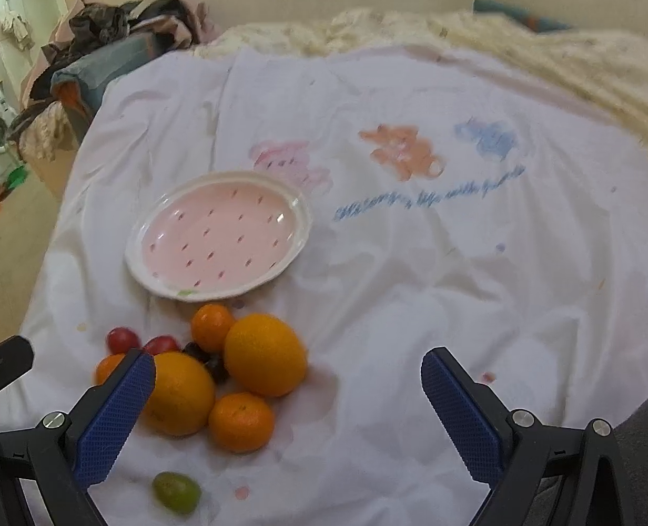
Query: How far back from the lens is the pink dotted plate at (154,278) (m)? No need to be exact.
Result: 0.28
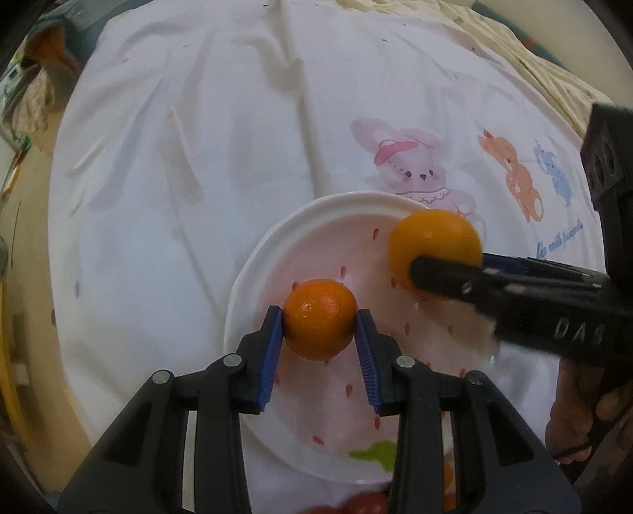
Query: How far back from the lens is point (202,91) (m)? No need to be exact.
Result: 0.18
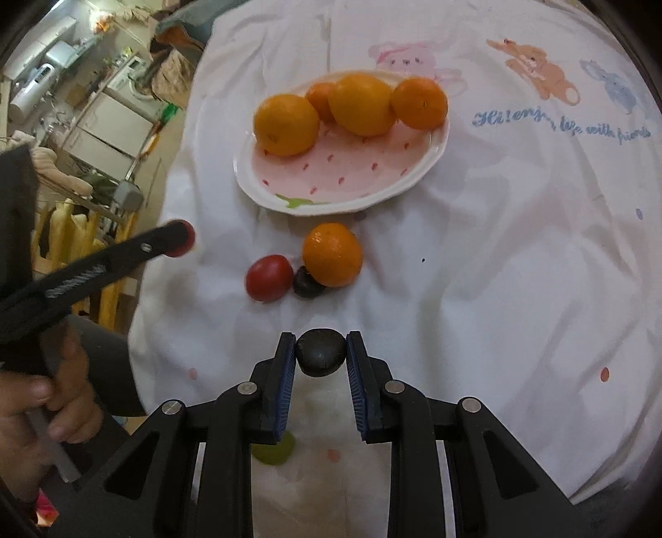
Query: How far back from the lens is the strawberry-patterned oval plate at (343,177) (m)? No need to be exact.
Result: 0.21
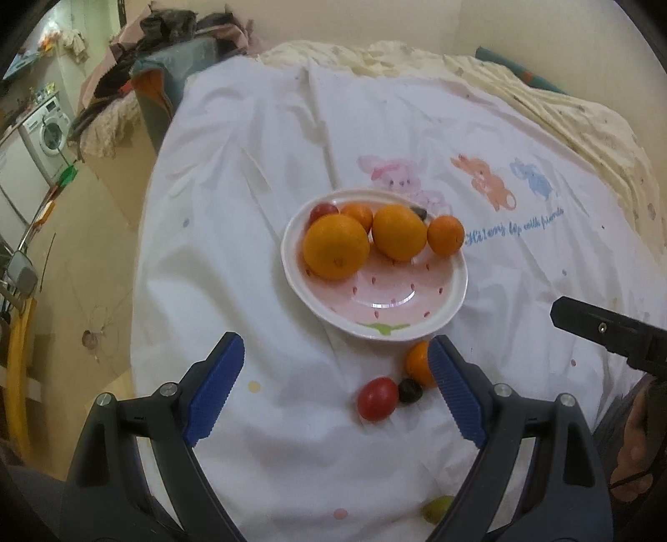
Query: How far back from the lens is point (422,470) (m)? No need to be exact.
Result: 0.15
